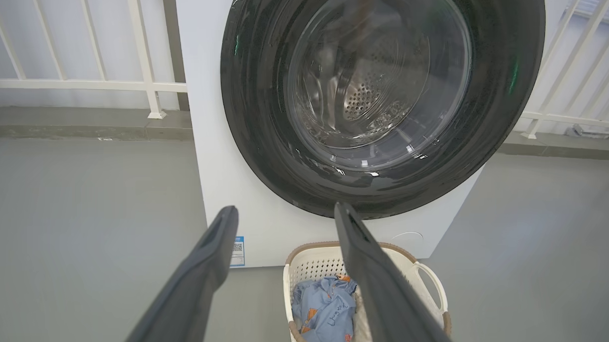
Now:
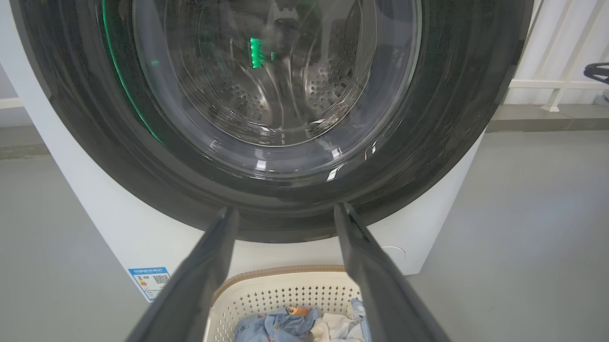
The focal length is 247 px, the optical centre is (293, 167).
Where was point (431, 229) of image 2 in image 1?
[444, 221]
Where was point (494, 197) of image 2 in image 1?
[482, 205]
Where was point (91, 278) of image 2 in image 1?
[153, 249]
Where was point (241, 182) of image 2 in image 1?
[326, 171]
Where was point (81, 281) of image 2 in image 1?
[143, 251]
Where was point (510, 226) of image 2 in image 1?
[495, 228]
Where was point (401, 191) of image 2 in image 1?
[437, 186]
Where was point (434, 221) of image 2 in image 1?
[448, 214]
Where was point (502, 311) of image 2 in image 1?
[491, 289]
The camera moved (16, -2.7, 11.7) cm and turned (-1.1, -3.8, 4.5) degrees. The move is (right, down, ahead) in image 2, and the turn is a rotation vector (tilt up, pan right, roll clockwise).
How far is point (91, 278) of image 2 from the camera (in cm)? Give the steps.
Same point in image 1: (153, 249)
Lens distortion: too large to triangulate
Depth by eye ≈ 55.7 cm
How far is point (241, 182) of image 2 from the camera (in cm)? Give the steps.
Same point in image 1: (326, 171)
Lens distortion: small
Without the rotation = (326, 171) rotated by (1.1, 3.8, -4.5) degrees = (343, 163)
Parallax in x = 343 - 241 = 102 px
Pixels from centre = 343 - 293 = 50 px
Depth = (focal length · move right - pixels from centre · move ahead) / parallax = (247 · 16 - 50 · 11.7) / 102 = (3952 - 585) / 102 = 3367 / 102 = 33.0 cm
